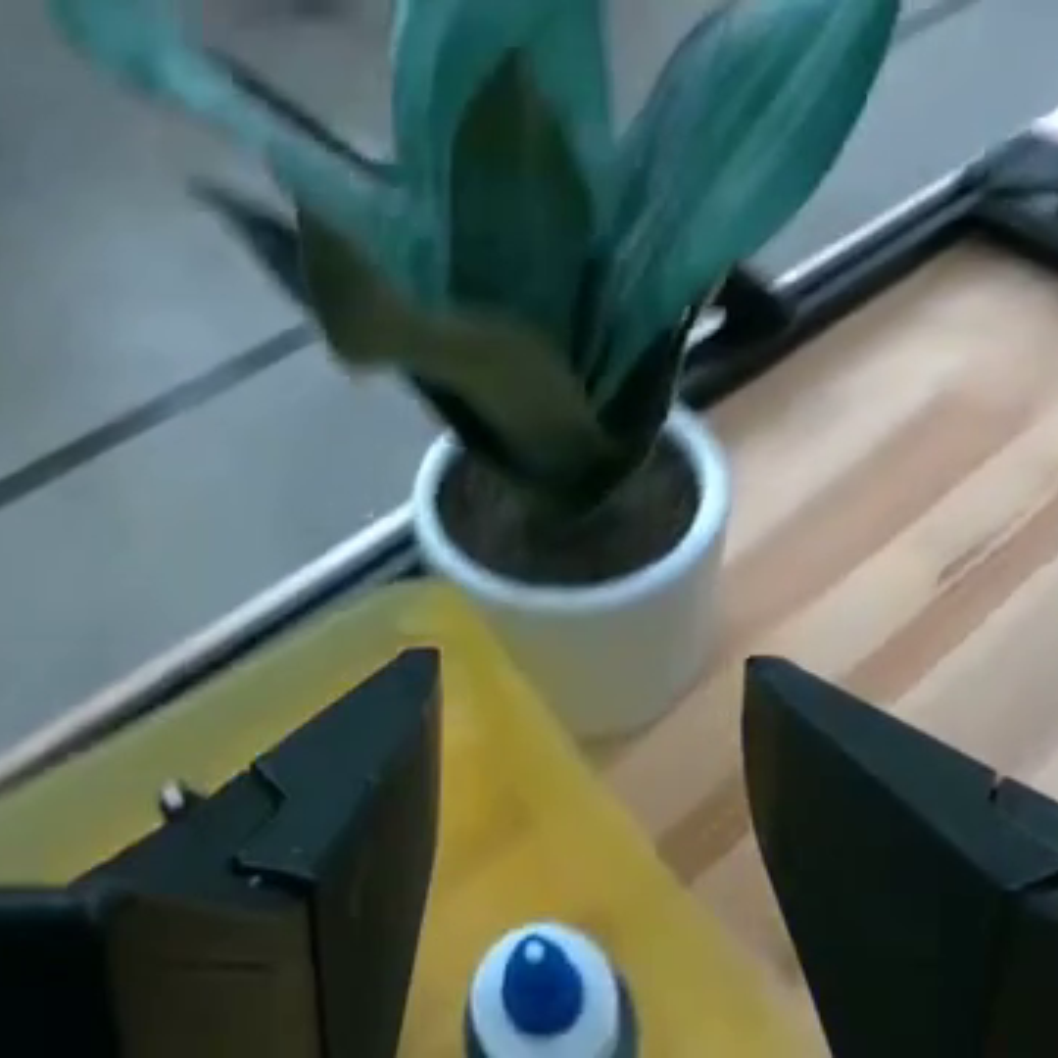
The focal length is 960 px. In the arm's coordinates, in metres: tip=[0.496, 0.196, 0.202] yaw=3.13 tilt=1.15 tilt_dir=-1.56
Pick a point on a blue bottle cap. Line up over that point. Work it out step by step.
Blue bottle cap: pixel (539, 994)
Where the gripper would land: (606, 999)
Offset right in the image ≈ -0.012 m
Offset up in the image ≈ -0.001 m
Image right, in the arm's axes = (cos(yaw), sin(yaw)) = (cos(3.13), sin(3.13)) = (-1.000, 0.012)
Image up, in the arm's axes = (-sin(yaw), cos(yaw)) = (-0.012, -1.000)
Move = offset right × image right + offset up × image up = -0.012 × (-1.000, 0.012) + (-0.001) × (-0.012, -1.000) = (0.012, 0.001) m
Goal = tip + move = (0.496, 0.196) + (0.012, 0.001) = (0.508, 0.197) m
Distance to move = √(0.012² + 0.001²) = 0.012 m
Lined up to begin with (within 0.02 m)? 0.012 < 0.02, so yes
